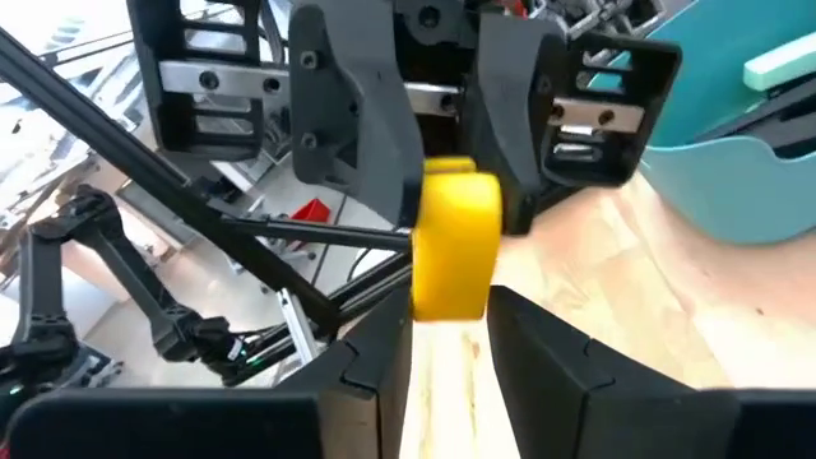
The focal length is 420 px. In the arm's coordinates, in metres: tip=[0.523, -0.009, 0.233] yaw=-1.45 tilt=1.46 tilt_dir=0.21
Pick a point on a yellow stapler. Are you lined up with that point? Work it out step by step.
Yellow stapler: pixel (454, 242)
Going straight down, the gripper lands at: (450, 303)
Offset right in the image ≈ 0.014 m
Offset up in the image ≈ -0.010 m (measured parallel to the ground, though from here the point appears above the landing spot)
Image right, in the arm's axes = (cos(yaw), sin(yaw)) = (cos(-1.45), sin(-1.45)) = (0.121, -0.993)
Image up, in the arm's axes = (-sin(yaw), cos(yaw)) = (0.993, 0.121)
Move = offset right × image right + offset up × image up = 0.014 × (0.121, -0.993) + (-0.010) × (0.993, 0.121) = (-0.008, -0.015) m
New position = tip + move = (0.523, -0.009) + (-0.008, -0.015) = (0.515, -0.024) m
Distance to move = √((-0.008)² + (-0.015)²) = 0.017 m
Lined up (within 0.02 m)? 0.017 < 0.02, so yes
